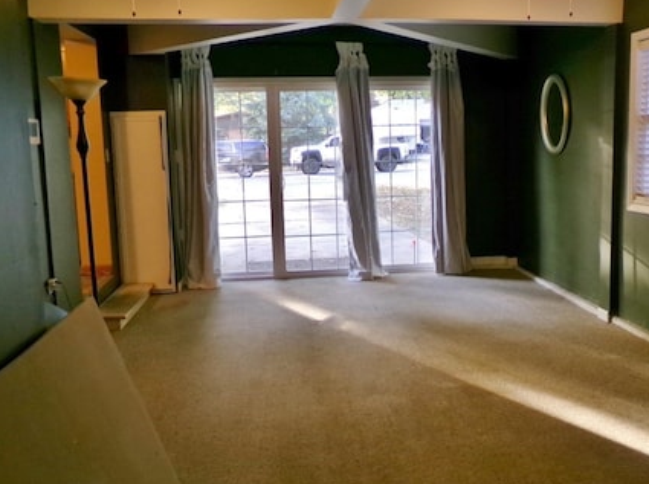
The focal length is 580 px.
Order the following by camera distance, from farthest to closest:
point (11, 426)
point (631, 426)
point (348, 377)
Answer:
1. point (348, 377)
2. point (631, 426)
3. point (11, 426)

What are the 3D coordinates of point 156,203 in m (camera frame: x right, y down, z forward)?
(-1.57, -0.37, 5.70)

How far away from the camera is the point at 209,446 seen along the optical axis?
9.13 feet

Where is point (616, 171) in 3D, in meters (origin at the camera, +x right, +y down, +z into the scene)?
(2.16, -0.52, 4.11)

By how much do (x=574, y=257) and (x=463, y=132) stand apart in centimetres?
180

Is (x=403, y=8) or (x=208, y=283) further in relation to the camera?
(x=208, y=283)

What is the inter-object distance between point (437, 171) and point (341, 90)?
127 cm

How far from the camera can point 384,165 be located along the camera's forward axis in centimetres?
607

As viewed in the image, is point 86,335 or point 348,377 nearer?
point 86,335

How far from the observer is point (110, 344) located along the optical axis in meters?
2.28

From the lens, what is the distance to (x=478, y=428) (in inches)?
109

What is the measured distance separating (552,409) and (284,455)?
53.5 inches

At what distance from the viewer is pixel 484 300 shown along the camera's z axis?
506 centimetres

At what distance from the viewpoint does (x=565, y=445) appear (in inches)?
101

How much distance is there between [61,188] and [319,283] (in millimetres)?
2481

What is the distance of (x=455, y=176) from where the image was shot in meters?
5.88

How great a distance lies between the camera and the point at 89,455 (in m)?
1.81

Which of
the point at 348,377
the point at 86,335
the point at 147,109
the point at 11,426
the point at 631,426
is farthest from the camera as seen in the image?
the point at 147,109

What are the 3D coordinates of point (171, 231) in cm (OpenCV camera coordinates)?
(-144, -11, 575)

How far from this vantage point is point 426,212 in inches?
244

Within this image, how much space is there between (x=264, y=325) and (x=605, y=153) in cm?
291

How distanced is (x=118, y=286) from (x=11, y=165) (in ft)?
13.6
